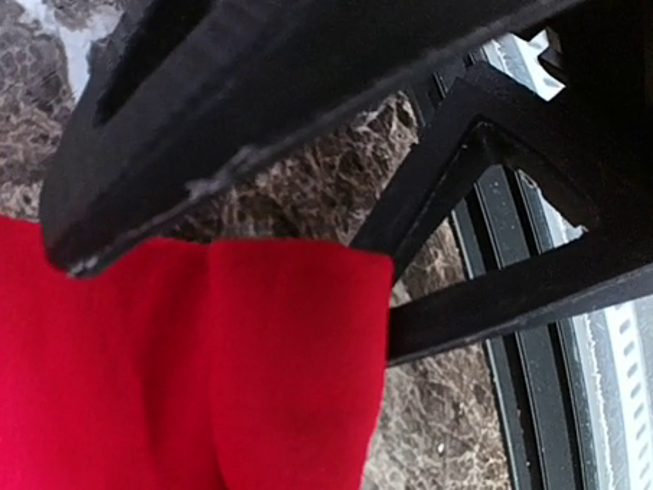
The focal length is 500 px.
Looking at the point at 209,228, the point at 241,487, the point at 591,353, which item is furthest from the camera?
the point at 591,353

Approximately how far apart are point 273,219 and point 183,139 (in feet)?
0.233

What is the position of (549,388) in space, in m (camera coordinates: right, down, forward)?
(0.082, 0.050, 0.162)

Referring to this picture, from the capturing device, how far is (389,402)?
0.392 feet

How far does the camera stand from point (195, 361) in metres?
0.089

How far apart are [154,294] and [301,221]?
0.136 feet

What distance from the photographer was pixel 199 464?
0.274 feet

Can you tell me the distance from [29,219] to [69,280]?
15mm

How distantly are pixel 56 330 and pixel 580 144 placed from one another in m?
0.104

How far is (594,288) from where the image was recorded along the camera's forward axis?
0.239 feet

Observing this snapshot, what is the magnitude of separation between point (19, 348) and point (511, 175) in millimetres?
168

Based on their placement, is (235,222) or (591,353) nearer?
(235,222)

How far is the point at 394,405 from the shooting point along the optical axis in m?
0.120

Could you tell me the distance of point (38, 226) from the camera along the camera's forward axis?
82 millimetres

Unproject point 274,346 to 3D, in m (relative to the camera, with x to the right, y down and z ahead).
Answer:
(-0.008, 0.016, 0.078)

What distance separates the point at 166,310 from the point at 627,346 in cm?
21.0

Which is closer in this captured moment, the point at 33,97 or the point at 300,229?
the point at 33,97

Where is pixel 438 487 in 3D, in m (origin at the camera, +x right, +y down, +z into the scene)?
(0.032, 0.066, 0.122)

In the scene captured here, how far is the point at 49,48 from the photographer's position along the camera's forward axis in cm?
9.2

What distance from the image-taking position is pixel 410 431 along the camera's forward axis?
0.121 m

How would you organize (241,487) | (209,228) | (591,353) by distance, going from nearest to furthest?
(241,487) → (209,228) → (591,353)

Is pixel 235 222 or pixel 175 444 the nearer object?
pixel 175 444

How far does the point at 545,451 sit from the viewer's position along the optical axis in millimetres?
153
